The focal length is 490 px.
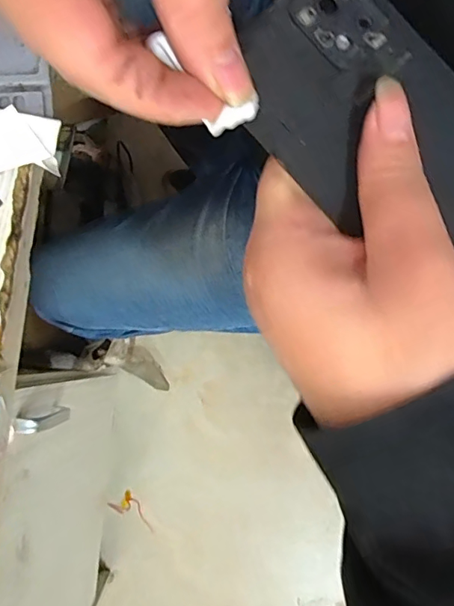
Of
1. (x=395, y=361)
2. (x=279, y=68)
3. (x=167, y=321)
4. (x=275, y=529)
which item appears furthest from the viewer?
(x=275, y=529)

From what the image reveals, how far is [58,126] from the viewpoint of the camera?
218 mm

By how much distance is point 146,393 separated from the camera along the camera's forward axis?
96.6cm

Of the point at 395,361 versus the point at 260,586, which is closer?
the point at 395,361

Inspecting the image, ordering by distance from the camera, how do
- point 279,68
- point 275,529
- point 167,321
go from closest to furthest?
point 279,68
point 167,321
point 275,529

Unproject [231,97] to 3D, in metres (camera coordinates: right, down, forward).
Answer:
(0.001, -0.068, 0.152)

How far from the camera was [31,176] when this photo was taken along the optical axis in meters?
0.226

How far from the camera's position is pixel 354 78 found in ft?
0.548

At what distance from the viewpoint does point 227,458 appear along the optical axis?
94.8 centimetres

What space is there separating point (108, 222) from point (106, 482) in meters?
0.584

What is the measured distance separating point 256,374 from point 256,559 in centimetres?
30.5

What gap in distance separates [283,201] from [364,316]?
0.155ft

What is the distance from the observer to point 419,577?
5.65 inches

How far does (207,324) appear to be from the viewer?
509 millimetres

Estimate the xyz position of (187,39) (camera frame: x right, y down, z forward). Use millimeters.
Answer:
(-12, -82, 141)

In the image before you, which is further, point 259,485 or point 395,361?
point 259,485

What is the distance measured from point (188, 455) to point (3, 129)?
2.662ft

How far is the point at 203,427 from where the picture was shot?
95.9cm

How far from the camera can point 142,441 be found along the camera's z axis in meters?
0.950

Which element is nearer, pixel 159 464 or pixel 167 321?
pixel 167 321

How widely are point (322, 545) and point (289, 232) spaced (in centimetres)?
86.8

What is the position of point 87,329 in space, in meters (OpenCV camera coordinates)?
(-0.157, 0.024, 0.558)

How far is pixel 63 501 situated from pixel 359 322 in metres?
0.881
